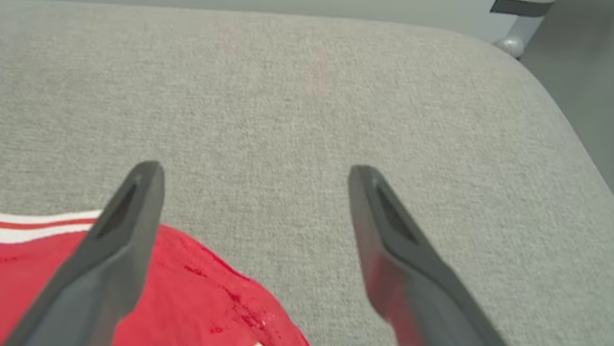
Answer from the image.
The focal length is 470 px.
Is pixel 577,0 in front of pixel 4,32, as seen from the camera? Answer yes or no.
No.

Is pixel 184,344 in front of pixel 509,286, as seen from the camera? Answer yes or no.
Yes.

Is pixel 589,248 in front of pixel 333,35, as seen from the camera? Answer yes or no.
Yes.

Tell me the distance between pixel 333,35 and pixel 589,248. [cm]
21.5 centimeters.

